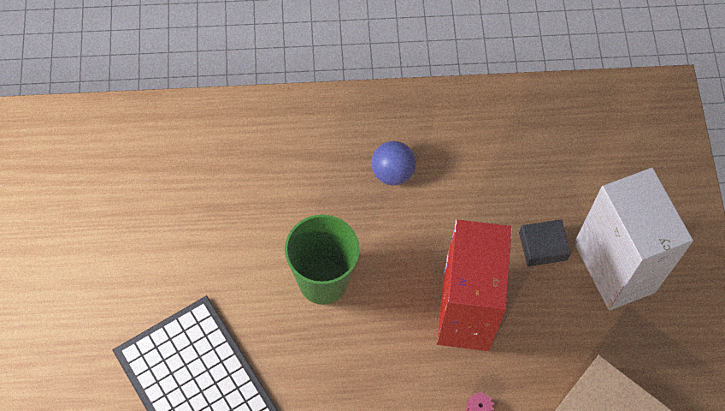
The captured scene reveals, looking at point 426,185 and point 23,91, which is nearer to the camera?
point 426,185

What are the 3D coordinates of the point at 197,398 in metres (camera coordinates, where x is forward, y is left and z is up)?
(1.351, 0.194, -0.226)

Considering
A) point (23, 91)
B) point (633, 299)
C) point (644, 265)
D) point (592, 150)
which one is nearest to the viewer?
point (644, 265)

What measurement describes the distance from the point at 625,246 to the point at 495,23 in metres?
1.171

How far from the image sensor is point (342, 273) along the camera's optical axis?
1.433m

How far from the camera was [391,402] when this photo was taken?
1371 millimetres

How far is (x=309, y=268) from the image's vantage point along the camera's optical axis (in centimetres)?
143.5

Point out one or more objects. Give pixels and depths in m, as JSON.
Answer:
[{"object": "box", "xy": [632, 238], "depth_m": 1.279}, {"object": "block", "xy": [545, 242], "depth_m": 1.431}]

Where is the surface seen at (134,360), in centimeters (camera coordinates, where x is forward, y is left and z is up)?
(137.2, 27.1, -18.5)

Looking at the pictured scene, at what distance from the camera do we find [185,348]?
137.9 cm

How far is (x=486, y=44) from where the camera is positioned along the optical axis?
2370mm

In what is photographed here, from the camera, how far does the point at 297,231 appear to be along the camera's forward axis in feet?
4.437

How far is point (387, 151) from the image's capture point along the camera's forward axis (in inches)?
56.94

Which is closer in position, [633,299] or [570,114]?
[633,299]

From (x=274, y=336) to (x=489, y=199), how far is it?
12.92 inches

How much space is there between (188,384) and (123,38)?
1.177 metres

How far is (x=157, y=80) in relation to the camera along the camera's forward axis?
7.614ft

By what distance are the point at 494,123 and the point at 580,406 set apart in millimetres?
402
